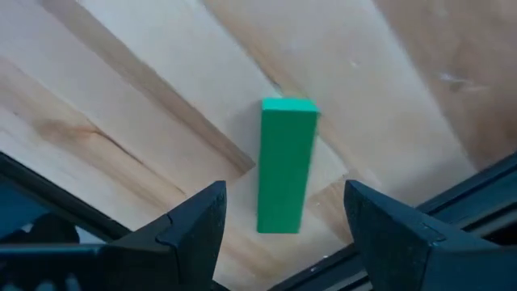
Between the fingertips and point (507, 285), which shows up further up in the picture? The fingertips.
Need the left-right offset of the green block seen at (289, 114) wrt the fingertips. Right 0.1 cm.
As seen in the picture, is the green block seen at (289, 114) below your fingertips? No.
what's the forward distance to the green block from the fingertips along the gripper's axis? 2.1 cm.
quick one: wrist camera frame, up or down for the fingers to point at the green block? Up.
